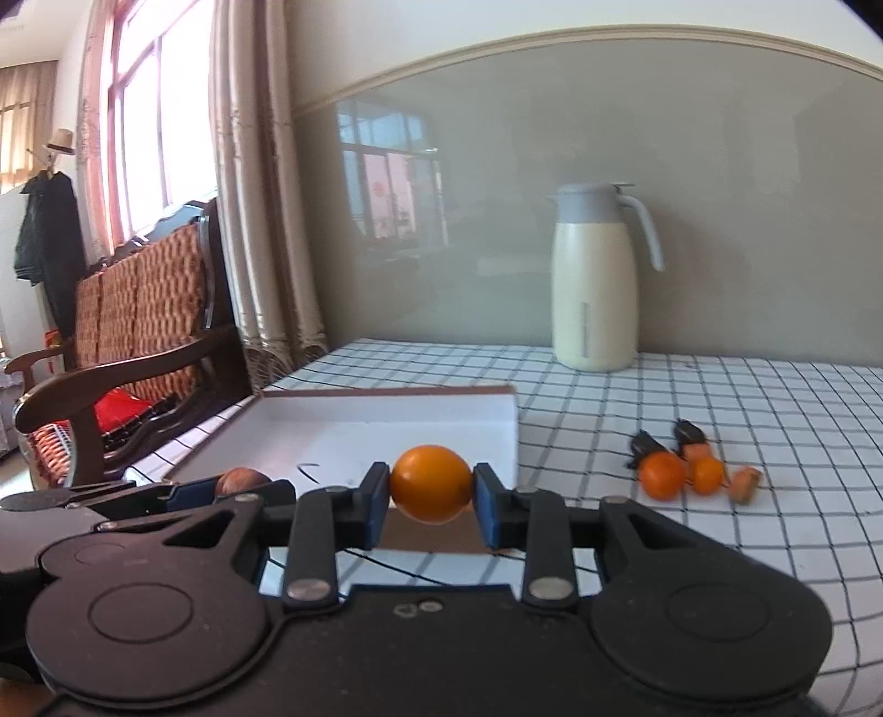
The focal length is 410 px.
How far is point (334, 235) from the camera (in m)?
0.840
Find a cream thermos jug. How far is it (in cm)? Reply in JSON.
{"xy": [593, 257], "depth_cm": 51.5}
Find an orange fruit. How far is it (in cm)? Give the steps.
Location: (430, 481)
Opposite edges: (431, 445), (431, 523)
Size in pixels = 523 - 445 = 78 px
Physical size ≈ 2.7 cm
Depth = focal length * physical size / size in pixels = 410 * 2.7 / 78 = 14.2 cm
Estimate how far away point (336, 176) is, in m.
0.786
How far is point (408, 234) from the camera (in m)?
0.761
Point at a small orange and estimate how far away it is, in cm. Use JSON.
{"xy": [706, 471], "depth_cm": 28.9}
